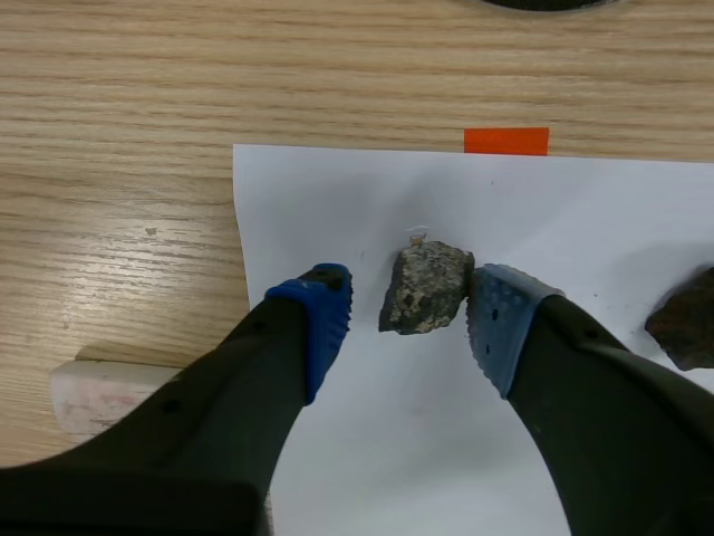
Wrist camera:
lens-to-white paper located at (368, 469) distance - 16.7cm.
camera-to-white block located at (106, 396) distance - 15.1cm.
measured distance point (31, 418) to the white block located at (106, 396) - 5.9cm.
the white paper located at (368, 469) ↔ point (521, 474) distance - 5.6cm.
d(point (632, 86), point (691, 415)) - 7.4cm.
camera range to point (521, 474) - 15.8cm.
depth of point (370, 329) - 13.8cm.
point (621, 340) ↔ point (440, 147) distance - 7.8cm.
